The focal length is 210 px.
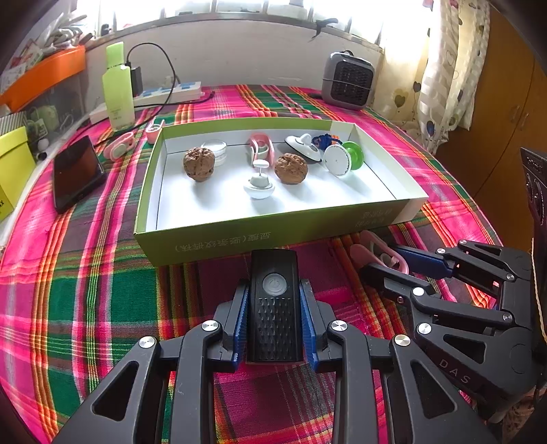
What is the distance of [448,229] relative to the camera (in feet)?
0.64

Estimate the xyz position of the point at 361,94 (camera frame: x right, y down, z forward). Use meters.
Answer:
(0.200, -0.311, 0.372)

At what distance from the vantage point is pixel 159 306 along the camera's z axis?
112 mm

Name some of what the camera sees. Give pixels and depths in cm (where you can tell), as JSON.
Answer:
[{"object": "box", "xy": [211, 235], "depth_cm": 11.6}, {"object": "black remote", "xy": [275, 300], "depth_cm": 10.4}, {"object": "cloth", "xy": [85, 290]}]

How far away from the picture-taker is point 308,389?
93 mm

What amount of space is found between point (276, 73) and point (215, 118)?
0.38 m

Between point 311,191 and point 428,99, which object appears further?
point 428,99

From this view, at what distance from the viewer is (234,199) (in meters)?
0.17

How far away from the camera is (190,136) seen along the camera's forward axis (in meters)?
0.20

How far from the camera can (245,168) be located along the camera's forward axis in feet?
0.66

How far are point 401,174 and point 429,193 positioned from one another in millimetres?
93

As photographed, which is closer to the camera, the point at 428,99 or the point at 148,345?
the point at 148,345

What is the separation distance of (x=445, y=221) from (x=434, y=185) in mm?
83

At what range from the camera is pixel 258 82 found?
0.50 metres

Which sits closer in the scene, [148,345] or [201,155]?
[148,345]

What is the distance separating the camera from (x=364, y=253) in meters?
0.14

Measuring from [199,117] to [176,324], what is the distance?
28.8 centimetres

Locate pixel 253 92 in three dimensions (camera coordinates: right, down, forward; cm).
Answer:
(-4.4, -31.4, 39.5)
